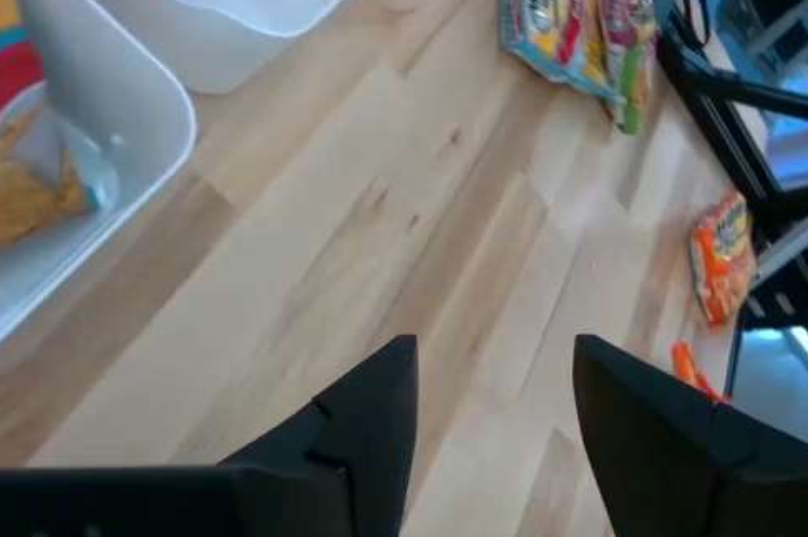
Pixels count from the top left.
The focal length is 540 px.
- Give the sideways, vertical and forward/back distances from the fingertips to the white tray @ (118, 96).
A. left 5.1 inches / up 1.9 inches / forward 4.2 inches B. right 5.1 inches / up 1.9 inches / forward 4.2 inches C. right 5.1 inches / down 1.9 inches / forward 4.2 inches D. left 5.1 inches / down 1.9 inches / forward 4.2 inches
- A. left 5.1 inches / up 1.9 inches / forward 4.2 inches
